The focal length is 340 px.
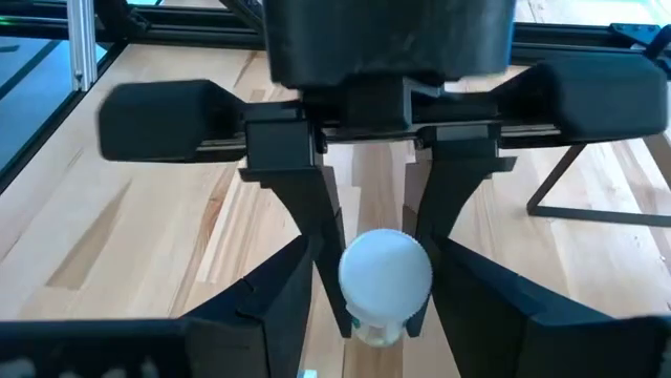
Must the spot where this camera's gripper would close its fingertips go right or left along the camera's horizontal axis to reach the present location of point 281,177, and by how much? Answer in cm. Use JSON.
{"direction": "left", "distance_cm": 3.2}

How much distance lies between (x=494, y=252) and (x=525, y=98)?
0.202m

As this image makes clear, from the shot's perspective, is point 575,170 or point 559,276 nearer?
point 559,276

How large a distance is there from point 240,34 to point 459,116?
0.437 metres

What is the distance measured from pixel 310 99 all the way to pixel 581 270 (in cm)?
29.2

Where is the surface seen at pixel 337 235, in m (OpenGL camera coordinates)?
(-0.002, -0.018, -0.134)

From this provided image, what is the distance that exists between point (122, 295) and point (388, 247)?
0.907 ft

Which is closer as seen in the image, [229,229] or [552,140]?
[552,140]

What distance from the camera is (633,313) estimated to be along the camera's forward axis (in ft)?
0.870

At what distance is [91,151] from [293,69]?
387 mm

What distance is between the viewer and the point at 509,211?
1.053 ft

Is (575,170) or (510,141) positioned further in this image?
(575,170)

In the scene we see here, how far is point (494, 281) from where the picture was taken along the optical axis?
0.235 ft

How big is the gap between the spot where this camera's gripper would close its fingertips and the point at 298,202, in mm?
34

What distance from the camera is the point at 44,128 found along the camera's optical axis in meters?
0.390

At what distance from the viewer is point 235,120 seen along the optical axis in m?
0.117

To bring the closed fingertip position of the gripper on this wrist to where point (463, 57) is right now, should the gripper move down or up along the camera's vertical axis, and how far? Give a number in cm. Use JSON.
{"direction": "up", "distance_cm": 5.0}

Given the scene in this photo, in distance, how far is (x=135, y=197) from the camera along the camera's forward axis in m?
0.334

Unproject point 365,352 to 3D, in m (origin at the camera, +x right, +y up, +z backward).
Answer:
(0.017, -0.122, -0.252)

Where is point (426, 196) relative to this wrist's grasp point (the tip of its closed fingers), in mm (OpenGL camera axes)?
(21, 16, -20)

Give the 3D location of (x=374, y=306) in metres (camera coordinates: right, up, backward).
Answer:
(0.009, -0.032, -0.092)

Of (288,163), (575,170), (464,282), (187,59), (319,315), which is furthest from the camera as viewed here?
(187,59)

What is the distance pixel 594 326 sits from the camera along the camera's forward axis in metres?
0.044

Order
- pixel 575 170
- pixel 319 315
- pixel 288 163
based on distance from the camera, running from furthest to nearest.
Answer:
pixel 575 170, pixel 319 315, pixel 288 163

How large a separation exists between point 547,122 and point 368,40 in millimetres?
79

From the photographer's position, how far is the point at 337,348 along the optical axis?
254mm

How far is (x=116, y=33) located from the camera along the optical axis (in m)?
0.471
